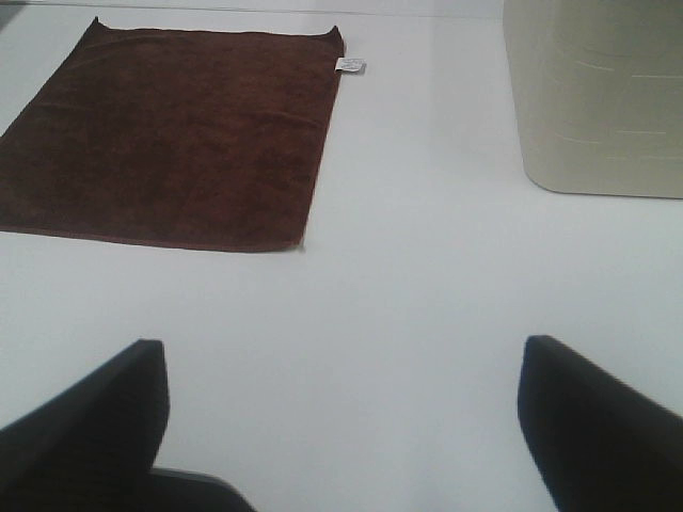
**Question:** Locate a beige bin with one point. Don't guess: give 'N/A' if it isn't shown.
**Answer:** (598, 96)

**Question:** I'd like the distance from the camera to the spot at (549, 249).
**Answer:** roughly 43 centimeters

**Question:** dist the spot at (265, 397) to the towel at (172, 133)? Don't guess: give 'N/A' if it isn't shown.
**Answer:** roughly 29 centimeters

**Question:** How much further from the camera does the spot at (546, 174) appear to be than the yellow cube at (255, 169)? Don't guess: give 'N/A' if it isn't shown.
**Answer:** N/A

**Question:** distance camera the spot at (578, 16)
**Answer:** roughly 35 centimeters

